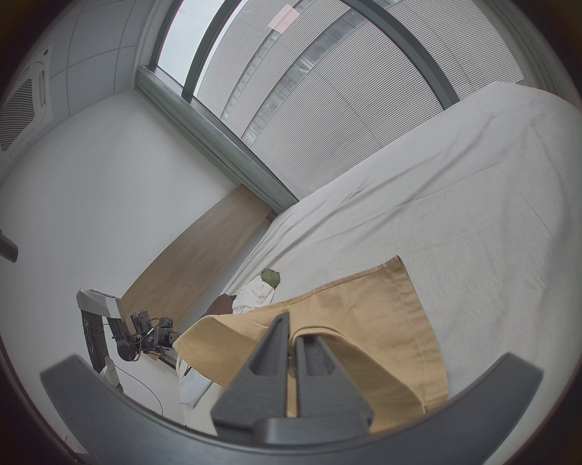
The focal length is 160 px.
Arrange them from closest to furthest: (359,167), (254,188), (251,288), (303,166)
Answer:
(251,288), (359,167), (303,166), (254,188)

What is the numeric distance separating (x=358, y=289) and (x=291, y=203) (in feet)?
3.885

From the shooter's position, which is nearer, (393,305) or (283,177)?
(393,305)

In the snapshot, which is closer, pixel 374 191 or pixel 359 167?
pixel 374 191

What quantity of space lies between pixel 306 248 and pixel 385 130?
0.913 metres

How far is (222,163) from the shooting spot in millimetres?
1310

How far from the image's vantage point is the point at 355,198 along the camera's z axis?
1.793ft

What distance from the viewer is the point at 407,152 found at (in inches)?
18.80

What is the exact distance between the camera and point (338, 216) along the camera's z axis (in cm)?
54.6

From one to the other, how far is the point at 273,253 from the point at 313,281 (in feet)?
1.438

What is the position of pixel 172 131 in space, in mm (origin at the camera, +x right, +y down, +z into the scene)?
(-1196, -1034, 1165)

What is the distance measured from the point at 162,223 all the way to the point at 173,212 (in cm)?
12.1

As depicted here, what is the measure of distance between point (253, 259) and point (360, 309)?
863mm

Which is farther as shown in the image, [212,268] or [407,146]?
[212,268]

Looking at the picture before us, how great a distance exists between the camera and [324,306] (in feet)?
0.963

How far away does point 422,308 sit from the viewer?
153 millimetres

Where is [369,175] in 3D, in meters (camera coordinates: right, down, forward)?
(0.338, -0.250, 0.611)

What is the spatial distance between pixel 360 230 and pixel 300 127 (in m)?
0.980

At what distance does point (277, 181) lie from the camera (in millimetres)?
1350

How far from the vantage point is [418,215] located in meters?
0.268

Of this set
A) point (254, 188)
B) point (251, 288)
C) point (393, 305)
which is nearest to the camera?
point (393, 305)

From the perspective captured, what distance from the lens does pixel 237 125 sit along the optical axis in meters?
1.188

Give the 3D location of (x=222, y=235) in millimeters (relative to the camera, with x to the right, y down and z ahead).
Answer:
(-527, 17, 1147)
